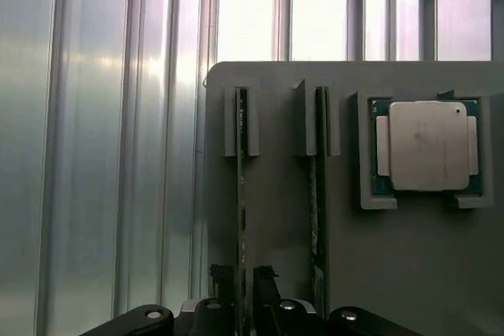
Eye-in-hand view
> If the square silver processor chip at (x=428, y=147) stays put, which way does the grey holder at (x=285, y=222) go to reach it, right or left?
Right
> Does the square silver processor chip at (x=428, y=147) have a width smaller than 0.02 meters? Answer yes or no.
No
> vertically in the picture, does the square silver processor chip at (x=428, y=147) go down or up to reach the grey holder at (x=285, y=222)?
Down
